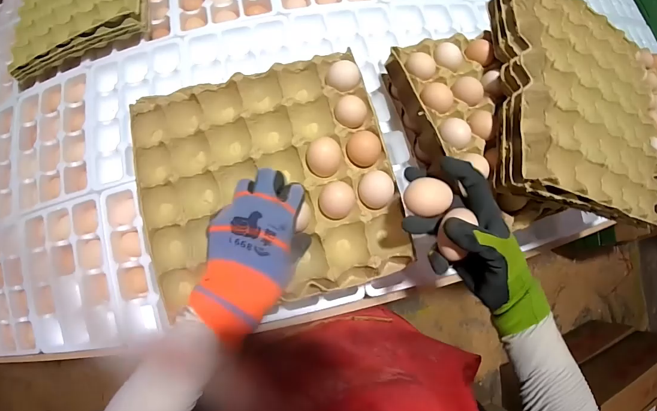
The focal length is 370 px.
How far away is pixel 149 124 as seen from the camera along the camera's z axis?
1.389 ft

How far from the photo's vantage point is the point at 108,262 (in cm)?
48.0

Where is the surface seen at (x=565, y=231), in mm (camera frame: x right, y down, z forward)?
(424, 43, 558)

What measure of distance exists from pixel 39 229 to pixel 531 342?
0.713 m

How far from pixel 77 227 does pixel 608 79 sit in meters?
0.823

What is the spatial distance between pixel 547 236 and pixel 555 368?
330 millimetres

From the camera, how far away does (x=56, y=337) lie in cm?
44.8

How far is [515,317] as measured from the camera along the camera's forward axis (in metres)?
0.326

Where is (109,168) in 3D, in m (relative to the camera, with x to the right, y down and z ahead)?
(-0.348, -0.061, 0.509)

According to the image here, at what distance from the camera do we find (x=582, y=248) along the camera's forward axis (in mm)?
1434

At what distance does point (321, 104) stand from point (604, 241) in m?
1.220

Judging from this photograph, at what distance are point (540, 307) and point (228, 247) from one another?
30.9 cm

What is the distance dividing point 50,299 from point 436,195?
1.962ft

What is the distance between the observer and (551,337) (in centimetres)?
30.6

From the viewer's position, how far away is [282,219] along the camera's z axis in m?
0.323

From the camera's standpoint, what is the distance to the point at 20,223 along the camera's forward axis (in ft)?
1.552

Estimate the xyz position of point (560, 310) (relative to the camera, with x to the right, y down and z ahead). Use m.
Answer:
(1.062, 0.470, 1.386)

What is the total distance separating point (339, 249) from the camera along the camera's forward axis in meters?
0.424
